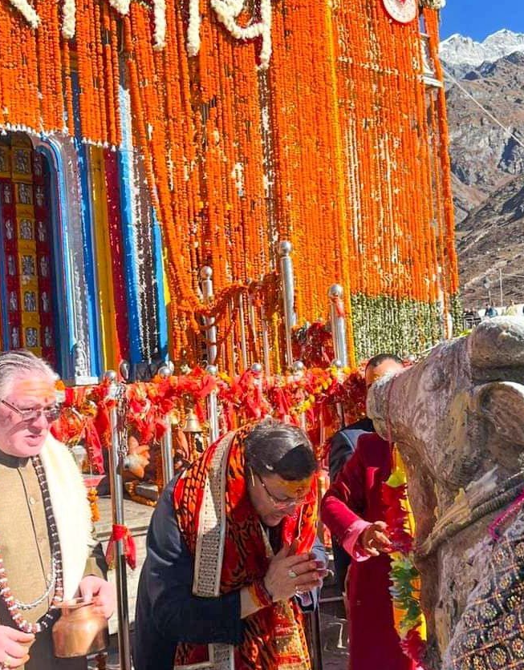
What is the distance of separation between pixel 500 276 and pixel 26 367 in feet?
131

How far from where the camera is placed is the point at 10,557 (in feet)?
7.08

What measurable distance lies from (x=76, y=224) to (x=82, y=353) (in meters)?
1.59

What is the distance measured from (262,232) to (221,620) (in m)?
5.40

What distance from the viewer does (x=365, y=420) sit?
3.73m

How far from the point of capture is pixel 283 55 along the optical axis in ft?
24.1

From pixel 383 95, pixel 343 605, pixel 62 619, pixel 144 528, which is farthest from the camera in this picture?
pixel 383 95

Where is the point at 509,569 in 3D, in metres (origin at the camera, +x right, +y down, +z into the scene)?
(0.40, 0.38, 1.18)

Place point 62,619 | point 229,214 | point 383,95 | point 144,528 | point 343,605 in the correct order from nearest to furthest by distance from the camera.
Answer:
point 62,619 → point 343,605 → point 144,528 → point 229,214 → point 383,95

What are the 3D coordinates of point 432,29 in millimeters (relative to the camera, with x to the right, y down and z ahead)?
(2044, -3675, 9160)

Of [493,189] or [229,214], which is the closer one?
[229,214]

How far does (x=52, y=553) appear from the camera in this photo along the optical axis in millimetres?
2243

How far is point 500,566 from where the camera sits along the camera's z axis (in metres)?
1.20

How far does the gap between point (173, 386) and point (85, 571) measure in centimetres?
104

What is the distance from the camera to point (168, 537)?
85.2 inches

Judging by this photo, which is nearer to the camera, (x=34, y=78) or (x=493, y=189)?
(x=34, y=78)

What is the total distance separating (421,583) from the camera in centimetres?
150

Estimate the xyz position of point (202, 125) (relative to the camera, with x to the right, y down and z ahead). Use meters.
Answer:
(-0.54, -1.91, 6.86)

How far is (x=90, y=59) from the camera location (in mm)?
6330

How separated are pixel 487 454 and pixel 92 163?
8635mm

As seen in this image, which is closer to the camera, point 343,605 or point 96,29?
point 343,605

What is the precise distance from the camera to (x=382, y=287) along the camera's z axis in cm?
835

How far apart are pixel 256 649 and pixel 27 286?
8360mm
